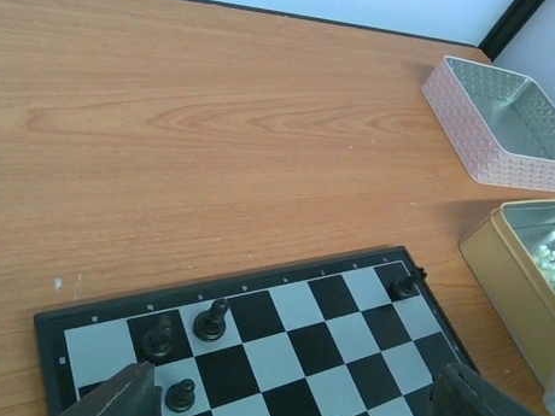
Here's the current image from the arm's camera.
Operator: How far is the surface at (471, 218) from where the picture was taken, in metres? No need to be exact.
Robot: Around 0.49 metres.
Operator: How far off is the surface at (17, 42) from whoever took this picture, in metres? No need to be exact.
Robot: Around 0.40 metres.
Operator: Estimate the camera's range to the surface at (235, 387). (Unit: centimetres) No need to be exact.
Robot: Around 27 centimetres.
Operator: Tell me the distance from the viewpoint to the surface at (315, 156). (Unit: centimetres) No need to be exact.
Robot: Around 45 centimetres.
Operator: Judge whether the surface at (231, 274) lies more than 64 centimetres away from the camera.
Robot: No.
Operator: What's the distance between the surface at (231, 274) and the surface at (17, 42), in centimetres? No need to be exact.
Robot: Around 27 centimetres.
